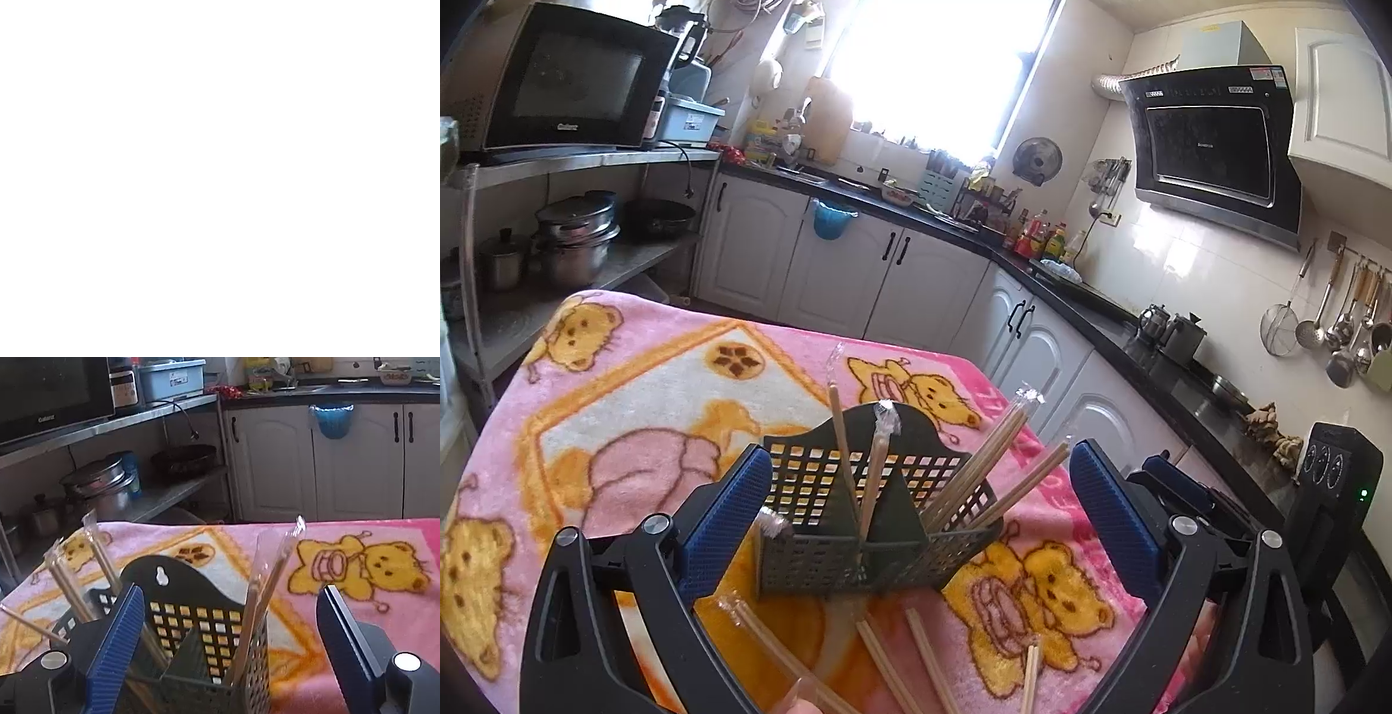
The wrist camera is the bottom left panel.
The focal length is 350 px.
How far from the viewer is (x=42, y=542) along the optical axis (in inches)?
43.75

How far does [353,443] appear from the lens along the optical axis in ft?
4.570

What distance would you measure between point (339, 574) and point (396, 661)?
1.448 ft

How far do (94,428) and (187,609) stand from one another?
87.3 centimetres

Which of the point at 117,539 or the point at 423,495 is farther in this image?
the point at 423,495

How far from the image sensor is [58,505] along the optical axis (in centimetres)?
115.8

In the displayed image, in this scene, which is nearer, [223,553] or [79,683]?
[79,683]

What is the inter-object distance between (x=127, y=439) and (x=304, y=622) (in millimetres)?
1441

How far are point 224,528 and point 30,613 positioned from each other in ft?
1.322

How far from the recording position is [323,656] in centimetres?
36.1

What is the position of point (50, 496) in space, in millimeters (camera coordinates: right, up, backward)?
(-644, 138, -1222)

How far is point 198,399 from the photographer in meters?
1.435

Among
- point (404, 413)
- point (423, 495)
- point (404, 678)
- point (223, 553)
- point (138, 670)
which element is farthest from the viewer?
point (423, 495)

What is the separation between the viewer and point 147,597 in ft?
1.004

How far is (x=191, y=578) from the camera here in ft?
0.925

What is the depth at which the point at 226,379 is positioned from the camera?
1.820m

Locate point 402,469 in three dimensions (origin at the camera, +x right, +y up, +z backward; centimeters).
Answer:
(77.5, 26.7, -133.3)

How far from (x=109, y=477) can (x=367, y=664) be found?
1115mm

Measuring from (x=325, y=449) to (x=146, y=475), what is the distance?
83.9 cm

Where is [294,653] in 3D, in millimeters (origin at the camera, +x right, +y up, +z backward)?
(82, -134, -373)

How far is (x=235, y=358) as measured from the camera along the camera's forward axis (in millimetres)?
1866

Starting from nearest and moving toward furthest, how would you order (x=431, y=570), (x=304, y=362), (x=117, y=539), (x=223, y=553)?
(x=431, y=570) → (x=223, y=553) → (x=117, y=539) → (x=304, y=362)

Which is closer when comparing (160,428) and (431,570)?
(431,570)
